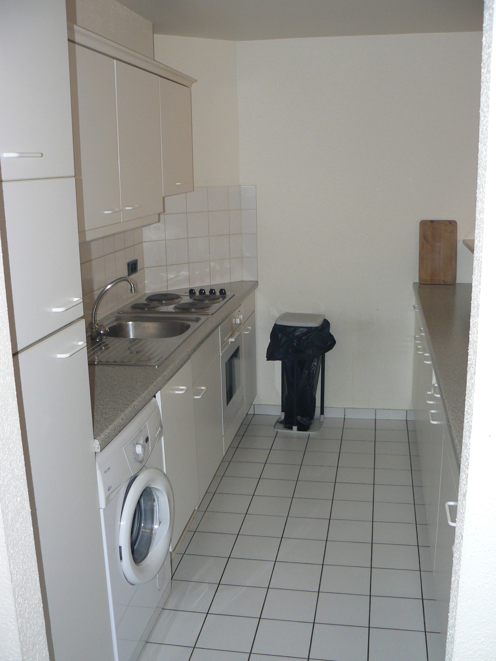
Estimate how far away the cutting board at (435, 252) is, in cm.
415.9
